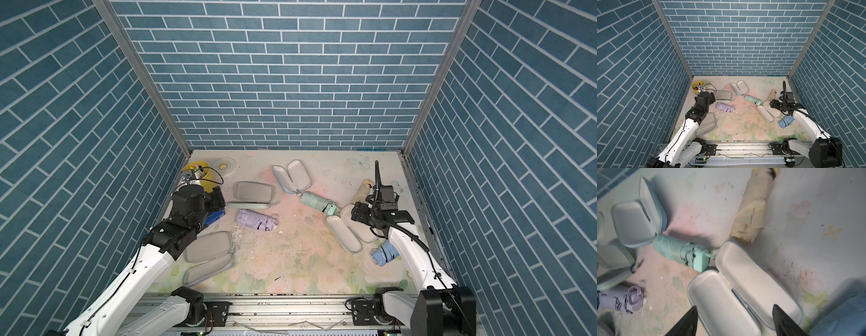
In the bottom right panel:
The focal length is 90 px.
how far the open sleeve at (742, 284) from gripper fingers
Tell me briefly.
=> I'd put it at 120 mm.
